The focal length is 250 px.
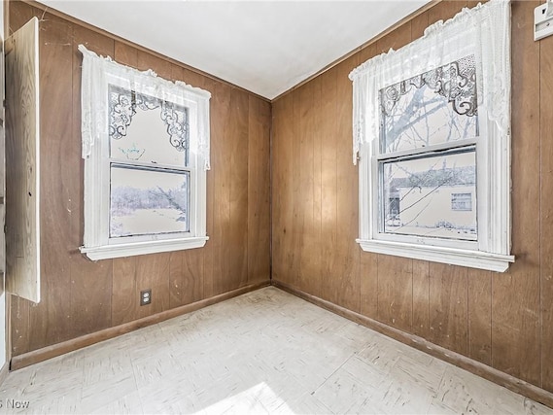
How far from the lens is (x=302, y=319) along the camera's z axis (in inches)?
90.2

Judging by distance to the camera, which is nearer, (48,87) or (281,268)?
(48,87)

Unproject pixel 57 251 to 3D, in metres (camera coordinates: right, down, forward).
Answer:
(-1.54, 0.31, 1.85)

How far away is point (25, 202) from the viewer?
4.89 ft

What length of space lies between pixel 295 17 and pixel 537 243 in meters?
2.10

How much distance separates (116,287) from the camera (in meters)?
2.09

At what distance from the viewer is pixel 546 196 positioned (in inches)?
50.3

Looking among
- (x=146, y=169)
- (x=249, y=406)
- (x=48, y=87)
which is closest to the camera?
(x=249, y=406)

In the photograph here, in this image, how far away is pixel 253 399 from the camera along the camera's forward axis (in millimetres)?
1385

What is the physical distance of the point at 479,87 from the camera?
1.46 metres

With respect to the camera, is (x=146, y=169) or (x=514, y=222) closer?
(x=514, y=222)

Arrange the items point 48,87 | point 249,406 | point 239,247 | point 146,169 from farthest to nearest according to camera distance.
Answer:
point 239,247, point 146,169, point 48,87, point 249,406

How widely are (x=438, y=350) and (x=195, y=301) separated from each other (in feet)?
6.79

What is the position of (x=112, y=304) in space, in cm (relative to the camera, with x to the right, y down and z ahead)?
(-130, 77, 207)

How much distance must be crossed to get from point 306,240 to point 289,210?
1.41ft

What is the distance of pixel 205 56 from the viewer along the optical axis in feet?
7.69

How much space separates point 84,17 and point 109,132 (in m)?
0.80

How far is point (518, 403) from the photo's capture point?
1287mm

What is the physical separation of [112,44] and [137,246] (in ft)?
5.35

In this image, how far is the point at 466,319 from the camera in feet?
5.14

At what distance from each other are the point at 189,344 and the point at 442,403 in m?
1.65

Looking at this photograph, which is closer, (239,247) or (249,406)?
(249,406)

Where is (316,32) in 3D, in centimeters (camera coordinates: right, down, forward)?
(32, -139, 201)
